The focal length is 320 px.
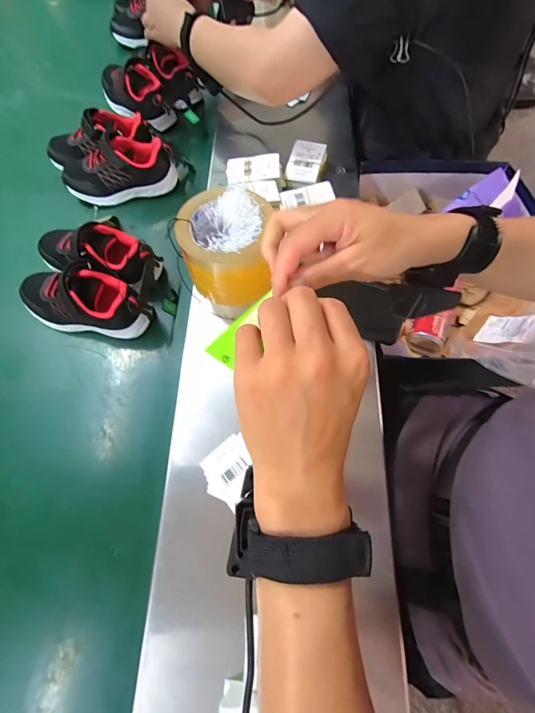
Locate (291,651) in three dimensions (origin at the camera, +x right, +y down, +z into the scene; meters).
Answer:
(0.012, 0.146, 0.160)

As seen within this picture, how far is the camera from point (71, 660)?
0.319m

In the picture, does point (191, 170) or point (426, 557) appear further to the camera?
point (191, 170)

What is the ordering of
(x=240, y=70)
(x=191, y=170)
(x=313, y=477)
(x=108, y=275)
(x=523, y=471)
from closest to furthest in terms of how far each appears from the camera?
(x=313, y=477), (x=523, y=471), (x=108, y=275), (x=240, y=70), (x=191, y=170)

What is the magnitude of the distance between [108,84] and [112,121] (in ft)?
0.509

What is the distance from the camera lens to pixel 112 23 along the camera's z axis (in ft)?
2.302

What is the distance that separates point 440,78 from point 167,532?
700 mm

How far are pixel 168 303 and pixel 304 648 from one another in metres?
0.395

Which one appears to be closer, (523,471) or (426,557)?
(523,471)

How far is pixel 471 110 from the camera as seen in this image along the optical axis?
528 millimetres

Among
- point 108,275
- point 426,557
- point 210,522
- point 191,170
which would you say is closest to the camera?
point 426,557

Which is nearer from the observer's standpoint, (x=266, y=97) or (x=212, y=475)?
(x=212, y=475)

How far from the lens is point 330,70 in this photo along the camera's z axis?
42.4 centimetres

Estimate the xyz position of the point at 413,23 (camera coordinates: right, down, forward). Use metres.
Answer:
(0.178, -0.407, 0.397)

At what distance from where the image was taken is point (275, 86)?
45.1cm

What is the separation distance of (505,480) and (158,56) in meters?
0.827

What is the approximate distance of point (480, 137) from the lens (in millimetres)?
584

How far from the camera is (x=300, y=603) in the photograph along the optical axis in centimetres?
16.3

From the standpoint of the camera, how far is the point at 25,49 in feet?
2.443

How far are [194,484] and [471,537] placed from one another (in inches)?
10.58

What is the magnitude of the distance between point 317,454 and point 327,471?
0.036 feet

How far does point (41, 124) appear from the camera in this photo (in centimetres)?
64.5

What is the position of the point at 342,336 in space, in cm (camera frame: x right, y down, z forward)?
(4.1, -1.1, 17.6)
